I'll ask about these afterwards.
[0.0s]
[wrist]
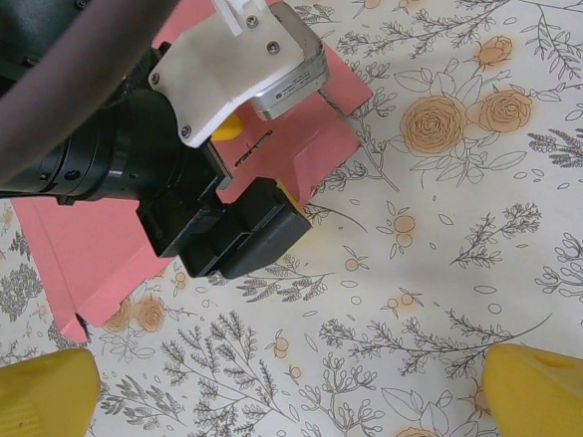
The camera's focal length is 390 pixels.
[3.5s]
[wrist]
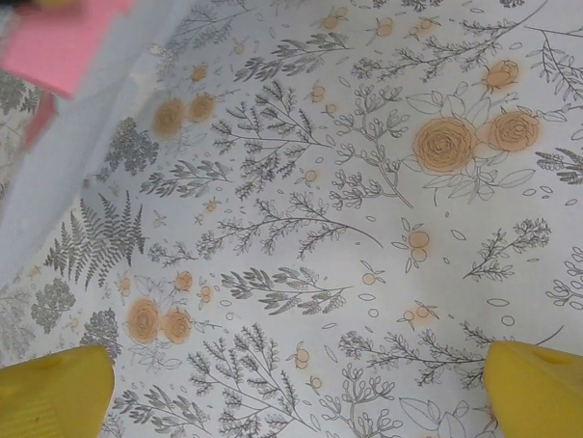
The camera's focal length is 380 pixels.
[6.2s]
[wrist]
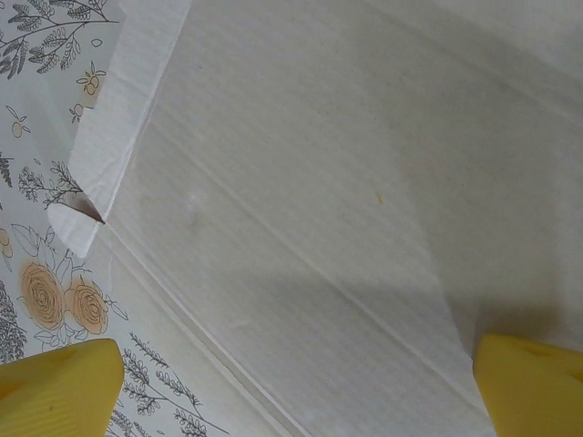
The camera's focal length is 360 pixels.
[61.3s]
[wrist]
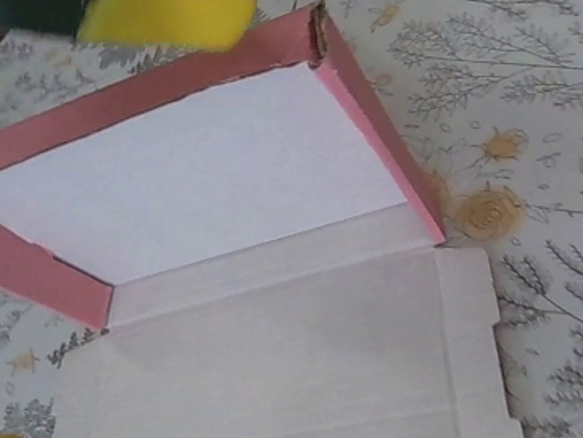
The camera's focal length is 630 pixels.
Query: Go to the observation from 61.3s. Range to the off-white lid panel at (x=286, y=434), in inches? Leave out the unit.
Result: 10.8
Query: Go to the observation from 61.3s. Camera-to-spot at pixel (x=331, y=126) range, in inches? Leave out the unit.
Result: 9.9
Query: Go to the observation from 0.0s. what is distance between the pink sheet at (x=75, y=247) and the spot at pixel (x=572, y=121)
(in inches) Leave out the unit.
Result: 15.7
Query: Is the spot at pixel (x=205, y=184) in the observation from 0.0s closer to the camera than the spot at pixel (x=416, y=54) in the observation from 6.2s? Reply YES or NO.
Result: NO.
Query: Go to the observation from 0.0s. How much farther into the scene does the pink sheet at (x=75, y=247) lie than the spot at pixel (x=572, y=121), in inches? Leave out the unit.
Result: 5.8
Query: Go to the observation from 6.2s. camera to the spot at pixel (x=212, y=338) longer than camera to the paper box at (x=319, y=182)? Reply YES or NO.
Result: YES.
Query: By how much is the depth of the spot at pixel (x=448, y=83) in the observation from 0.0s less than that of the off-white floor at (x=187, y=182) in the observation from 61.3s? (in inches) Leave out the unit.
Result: 1.5
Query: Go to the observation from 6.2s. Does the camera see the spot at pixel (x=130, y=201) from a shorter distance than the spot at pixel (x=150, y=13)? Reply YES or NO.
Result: NO.
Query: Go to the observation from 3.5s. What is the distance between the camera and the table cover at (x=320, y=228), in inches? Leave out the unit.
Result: 11.0
